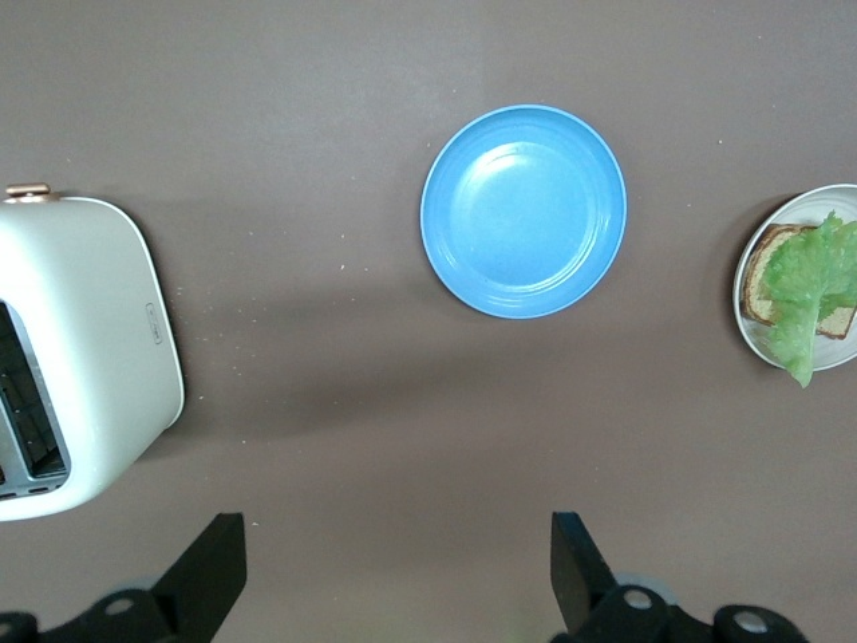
Query: To reach the blue plate at pixel [522, 212], does the beige plate at pixel [759, 347] need to go left or right, judging by the image?
Options: right | left
Result: left
Query: The toaster is the destination. Which way should the beige plate at pixel [759, 347] be pushed: left or right?
Options: right | left
Result: left
Query: In this wrist-camera shot, is the blue plate at pixel [522, 212] to the right or the left of the green lettuce leaf?
Options: left | right
Result: left
Query: If the robot picked up the blue plate at pixel [522, 212] and carried it over to the toaster, would it move up or down in the image?
Options: up | down
Result: down
Query: Tell me: is the toaster closer to or farther from the camera than the beige plate at pixel [759, 347]?
Options: farther | closer
Result: closer
Query: Considering only the vertical axis of the image, is the blue plate at pixel [522, 212] down or up from the beige plate at pixel [759, 347]?
Options: up | down
Result: up
Query: Is the blue plate at pixel [522, 212] over 50 cm across?
Options: No | Yes
Result: No
